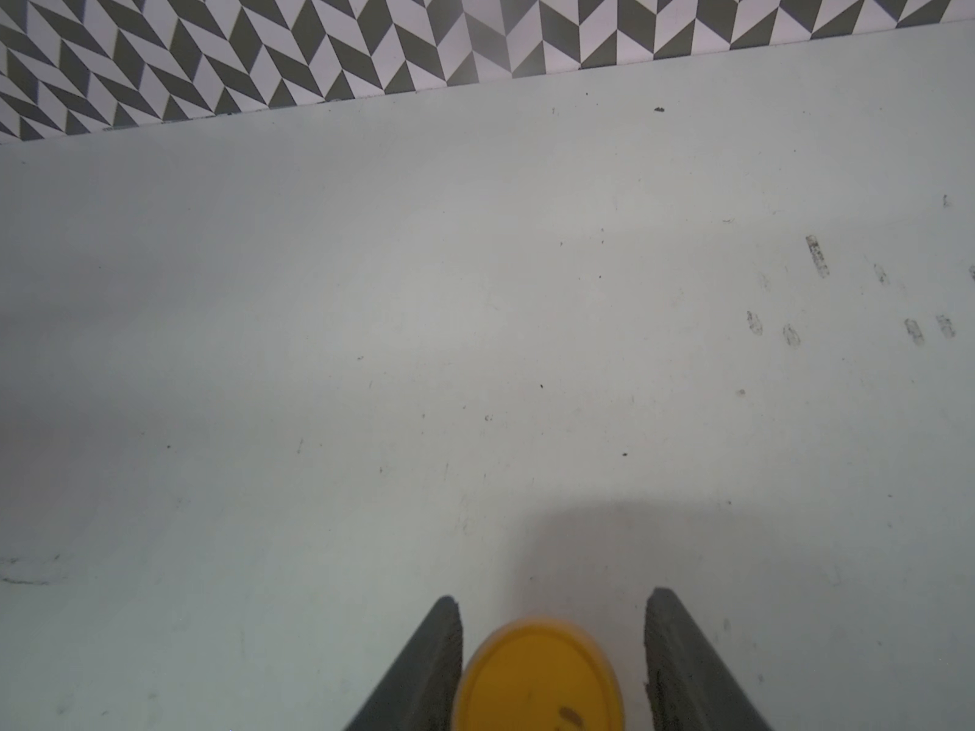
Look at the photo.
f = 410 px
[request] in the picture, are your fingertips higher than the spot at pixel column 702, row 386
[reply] No.
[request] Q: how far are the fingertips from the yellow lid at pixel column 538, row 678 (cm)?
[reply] ~1.2 cm.
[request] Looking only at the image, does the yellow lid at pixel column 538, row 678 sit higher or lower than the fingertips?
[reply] Lower.
